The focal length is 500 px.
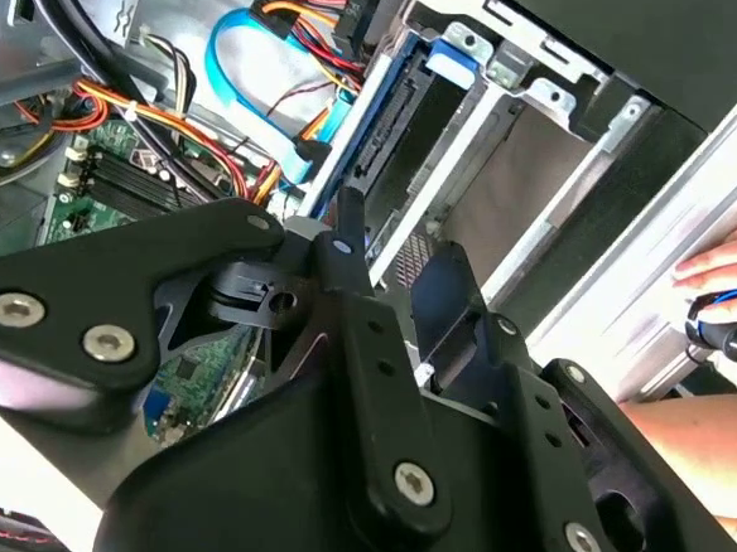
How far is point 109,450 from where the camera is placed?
65 mm

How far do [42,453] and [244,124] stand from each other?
4.62 inches

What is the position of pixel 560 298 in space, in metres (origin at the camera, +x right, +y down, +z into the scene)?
(0.075, 0.009, 0.195)

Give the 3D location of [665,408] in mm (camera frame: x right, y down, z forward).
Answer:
(255, 114, 431)

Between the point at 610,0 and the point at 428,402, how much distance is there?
131mm

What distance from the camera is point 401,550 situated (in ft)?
0.201

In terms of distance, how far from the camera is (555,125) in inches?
9.84

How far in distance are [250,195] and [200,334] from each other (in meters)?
0.195

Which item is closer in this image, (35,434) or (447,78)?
(35,434)

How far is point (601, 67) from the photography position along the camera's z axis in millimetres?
159

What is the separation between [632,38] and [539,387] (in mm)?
116

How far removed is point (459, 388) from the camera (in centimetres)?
11.8

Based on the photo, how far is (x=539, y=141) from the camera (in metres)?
0.260

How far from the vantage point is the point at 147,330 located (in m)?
0.071

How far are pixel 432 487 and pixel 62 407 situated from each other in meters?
0.048

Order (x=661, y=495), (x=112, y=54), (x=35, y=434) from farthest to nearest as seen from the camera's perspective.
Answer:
(x=112, y=54)
(x=661, y=495)
(x=35, y=434)

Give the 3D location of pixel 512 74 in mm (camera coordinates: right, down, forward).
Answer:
(50, -69, 172)

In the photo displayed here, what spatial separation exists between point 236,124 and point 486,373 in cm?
10.7

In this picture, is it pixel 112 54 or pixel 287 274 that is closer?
pixel 287 274

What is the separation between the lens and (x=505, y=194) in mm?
279

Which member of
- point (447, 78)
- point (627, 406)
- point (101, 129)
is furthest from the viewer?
point (627, 406)

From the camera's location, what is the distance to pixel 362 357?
8.1 centimetres

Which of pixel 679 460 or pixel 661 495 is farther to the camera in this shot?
pixel 679 460
